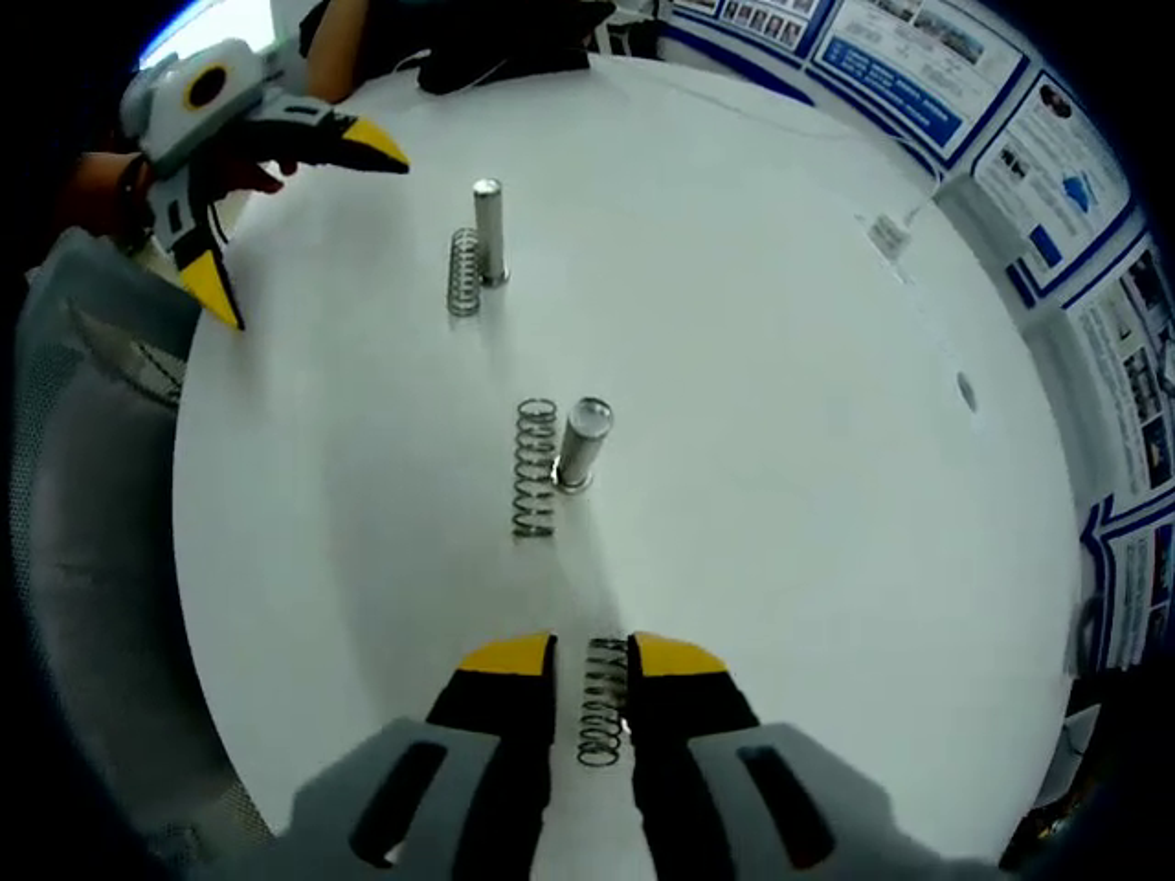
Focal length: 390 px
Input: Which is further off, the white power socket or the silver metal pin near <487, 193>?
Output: the white power socket
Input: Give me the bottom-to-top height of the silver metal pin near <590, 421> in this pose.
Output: ~5.9 cm
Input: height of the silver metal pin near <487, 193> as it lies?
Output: ~5.8 cm
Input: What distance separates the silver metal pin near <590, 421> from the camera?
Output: ~9.7 cm
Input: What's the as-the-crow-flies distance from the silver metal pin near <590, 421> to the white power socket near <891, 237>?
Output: ~37.6 cm
